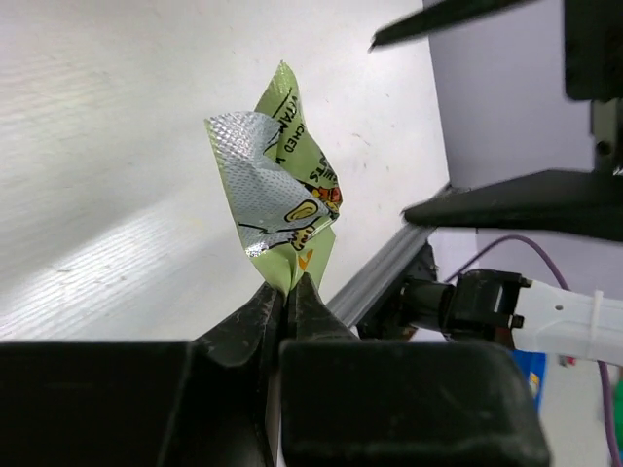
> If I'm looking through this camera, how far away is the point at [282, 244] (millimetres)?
123
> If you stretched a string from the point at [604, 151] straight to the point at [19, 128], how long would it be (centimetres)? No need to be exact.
27
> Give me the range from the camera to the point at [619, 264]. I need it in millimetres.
600
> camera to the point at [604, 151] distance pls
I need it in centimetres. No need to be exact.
15
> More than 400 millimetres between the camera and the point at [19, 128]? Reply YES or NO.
NO
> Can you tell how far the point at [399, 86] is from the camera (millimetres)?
488
